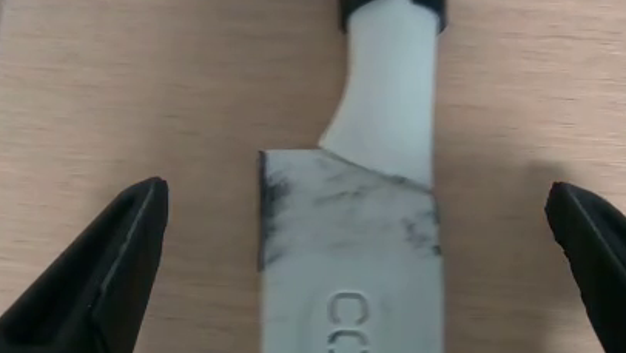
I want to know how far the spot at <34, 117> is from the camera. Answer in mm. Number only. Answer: 160
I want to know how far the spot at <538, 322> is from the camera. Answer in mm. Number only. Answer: 138
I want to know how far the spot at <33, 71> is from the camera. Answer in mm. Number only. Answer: 163
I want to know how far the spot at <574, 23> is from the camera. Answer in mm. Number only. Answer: 155
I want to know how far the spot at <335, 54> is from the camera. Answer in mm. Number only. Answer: 159
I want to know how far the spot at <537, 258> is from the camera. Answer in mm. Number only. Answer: 142
